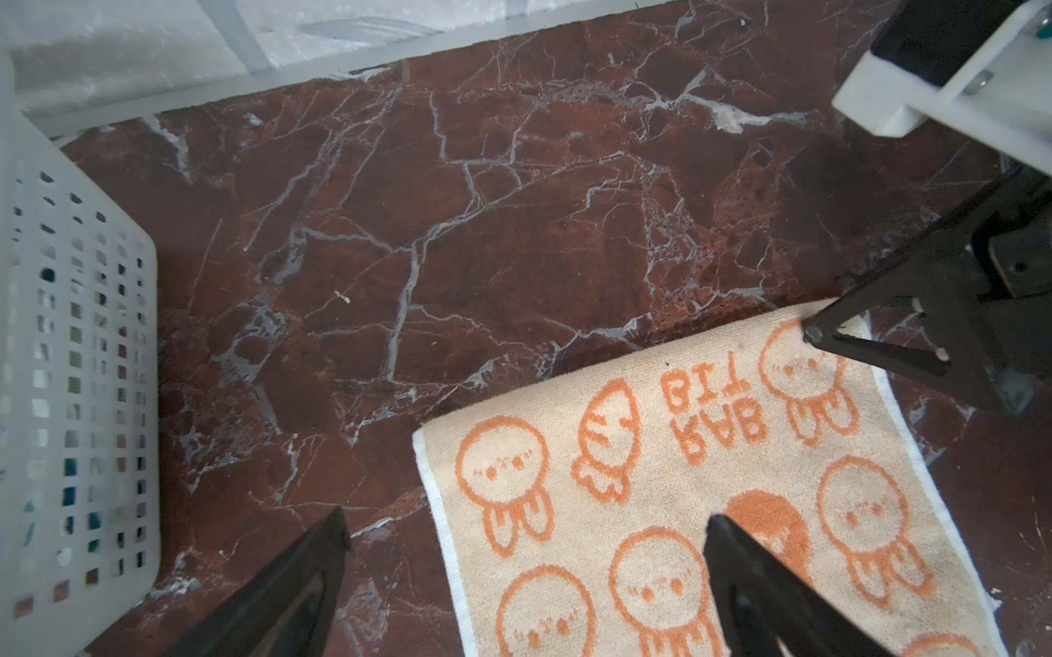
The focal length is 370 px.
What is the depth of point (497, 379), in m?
0.218
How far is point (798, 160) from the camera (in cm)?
24.8
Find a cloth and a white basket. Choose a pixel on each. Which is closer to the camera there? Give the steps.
Cloth: pixel (582, 473), depth ≈ 20.4 cm
White basket: pixel (104, 263), depth ≈ 18.2 cm
Comparison: 18.2 < 20.4
Closer to the camera: white basket
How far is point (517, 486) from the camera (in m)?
0.203
